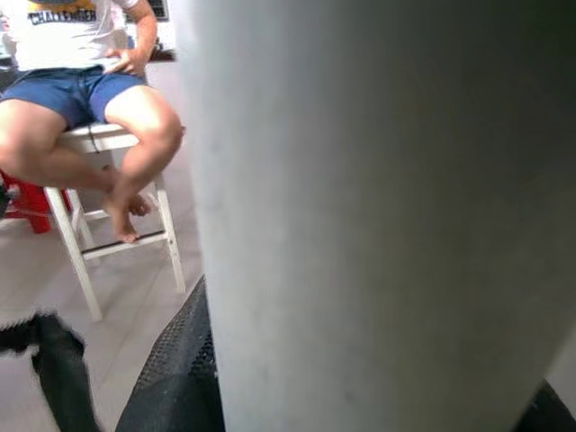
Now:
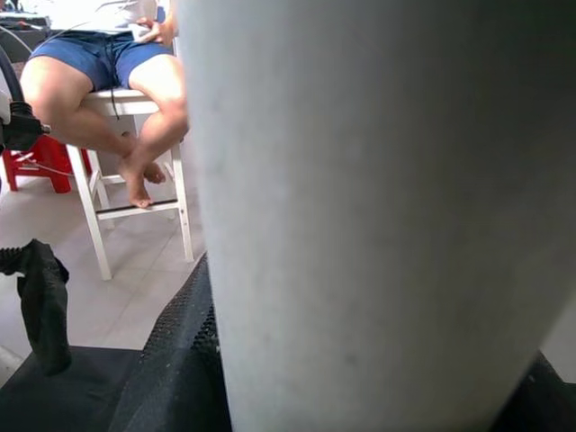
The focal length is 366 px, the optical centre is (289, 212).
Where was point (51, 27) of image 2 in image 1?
[18, 67]
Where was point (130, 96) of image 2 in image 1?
[108, 131]
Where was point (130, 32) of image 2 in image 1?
[101, 66]
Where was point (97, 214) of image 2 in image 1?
[83, 254]
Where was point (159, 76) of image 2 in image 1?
[136, 108]
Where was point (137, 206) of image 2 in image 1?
[123, 241]
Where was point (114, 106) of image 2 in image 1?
[93, 142]
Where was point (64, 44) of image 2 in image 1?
[33, 84]
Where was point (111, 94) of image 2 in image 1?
[88, 130]
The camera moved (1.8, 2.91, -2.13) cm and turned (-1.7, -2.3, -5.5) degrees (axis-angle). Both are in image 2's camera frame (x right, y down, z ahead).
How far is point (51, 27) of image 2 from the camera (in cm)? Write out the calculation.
In image 1: (18, 67)
Lens distortion: small
Without the rotation = (18, 67) rotated by (1.7, 2.3, 5.5) degrees = (52, 34)
Parallax in y = 34 - 27 = 7 px, too small to triangulate
Depth by eye ≈ 101.1 cm
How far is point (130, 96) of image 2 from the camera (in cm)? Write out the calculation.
In image 1: (108, 131)
Lens distortion: small
Without the rotation = (108, 131) rotated by (1.7, 2.3, 5.5) degrees = (134, 105)
Parallax in y = 105 - 96 = 9 px, too small to triangulate
Depth by eye ≈ 100.4 cm
